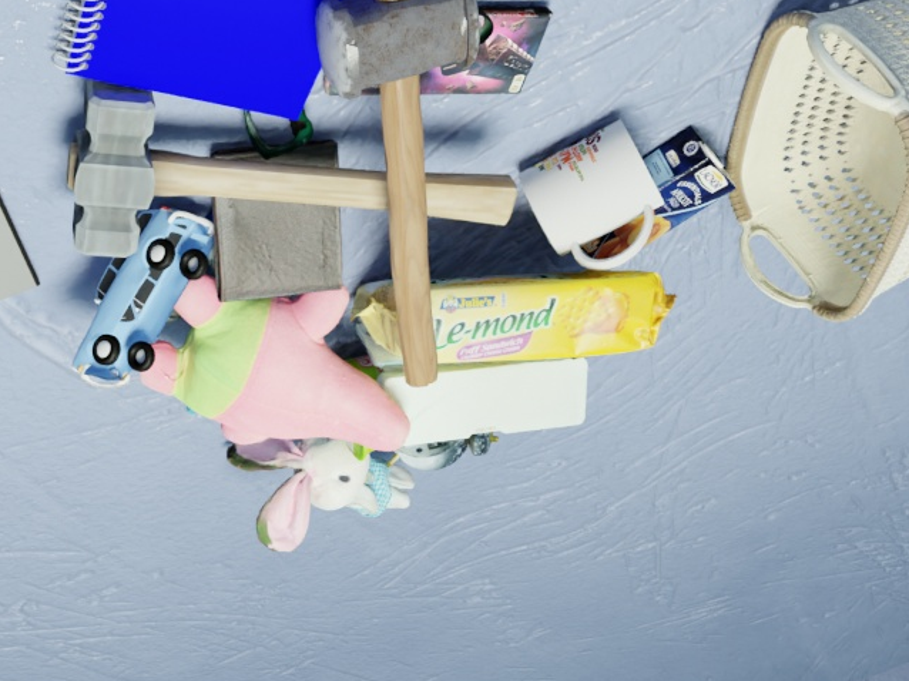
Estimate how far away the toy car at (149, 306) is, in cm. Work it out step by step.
Opposite edges: (195, 214), (86, 381)
True size across the view ≈ 15.2 cm
Size in the image = sqrt((195 - 86)^2 + (381 - 214)^2) = 199 px
Focal length ≈ 1310 px
Distance from the camera = focal length * true size / size in the image = 1310 * 15.2 / 199 = 100.1 cm
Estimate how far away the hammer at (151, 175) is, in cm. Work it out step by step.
Opposite edges: (81, 138), (508, 223)
True size across the view ≈ 30.8 cm
Size in the image = sqrt((508 - 81)^2 + (223 - 138)^2) = 435 px
Distance from the camera = focal length * true size / size in the image = 1310 * 30.8 / 435 = 92.8 cm
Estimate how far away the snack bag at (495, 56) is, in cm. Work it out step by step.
Opposite edges: (421, 92), (548, 8)
True size across the view ≈ 10.7 cm
Size in the image = sqrt((548 - 421)^2 + (92 - 8)^2) = 152 px
Distance from the camera = focal length * true size / size in the image = 1310 * 10.7 / 152 = 92.2 cm
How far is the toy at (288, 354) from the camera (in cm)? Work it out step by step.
Opposite edges: (141, 381), (398, 405)
True size across the view ≈ 21.3 cm
Size in the image = sqrt((398 - 141)^2 + (405 - 381)^2) = 258 px
Distance from the camera = focal length * true size / size in the image = 1310 * 21.3 / 258 = 108.2 cm
